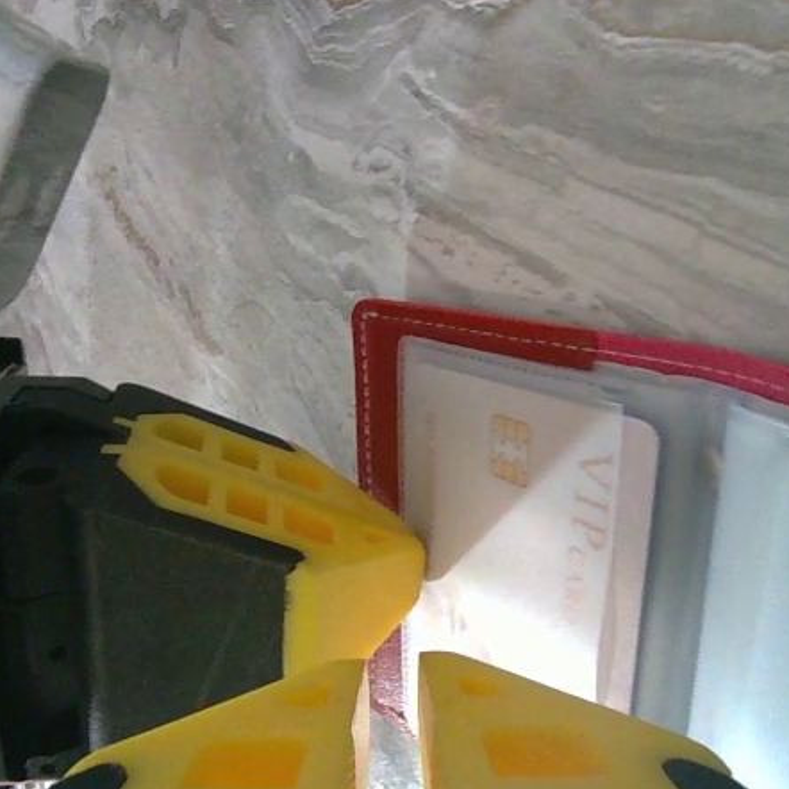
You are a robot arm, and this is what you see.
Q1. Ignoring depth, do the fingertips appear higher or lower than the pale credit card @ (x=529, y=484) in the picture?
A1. Lower.

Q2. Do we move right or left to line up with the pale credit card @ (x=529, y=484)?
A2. Right.

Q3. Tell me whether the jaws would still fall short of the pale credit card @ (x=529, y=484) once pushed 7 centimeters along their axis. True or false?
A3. False.

